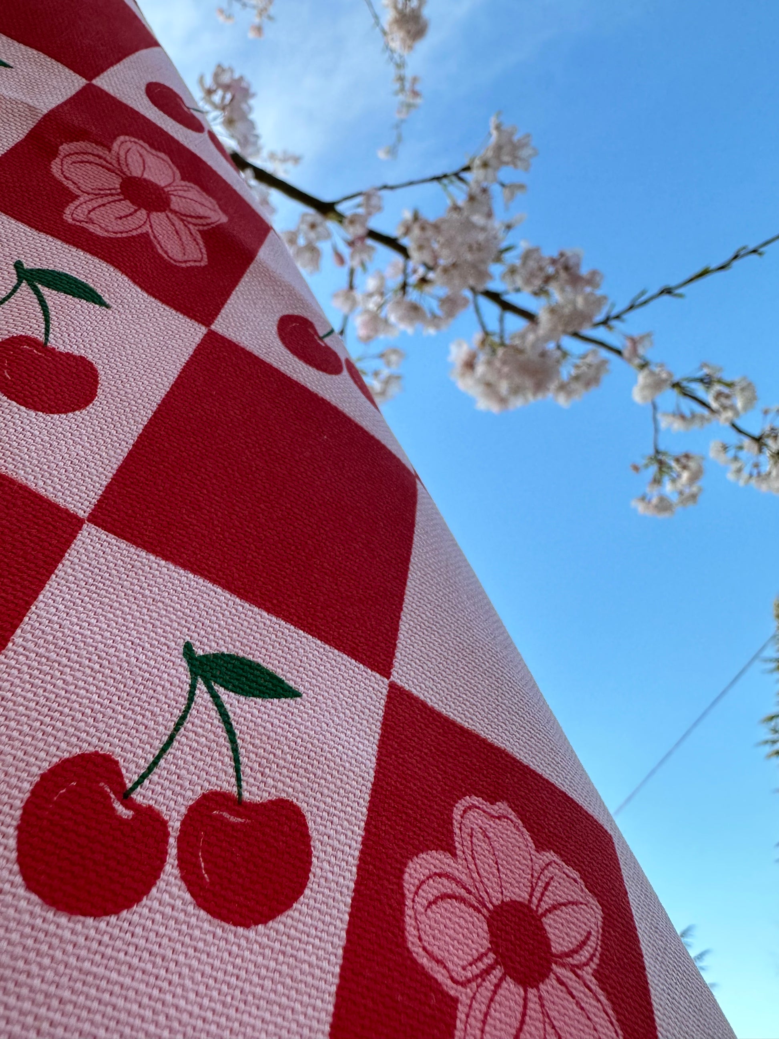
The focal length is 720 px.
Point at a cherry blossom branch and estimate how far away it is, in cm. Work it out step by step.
Pixel: (500, 296)
Edge pixels: (234, 159), (761, 442)
Size in pixels = sqrt((761 - 234)^2 + (442 - 159)^2) = 598 px
Actual size ≈ 80.0 cm
Depth = focal length * actual size / size in pixels = 720 * 80.0 / 598 = 96.3 cm
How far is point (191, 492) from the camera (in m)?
0.275
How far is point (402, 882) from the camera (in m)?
0.224
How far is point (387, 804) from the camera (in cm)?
23.9
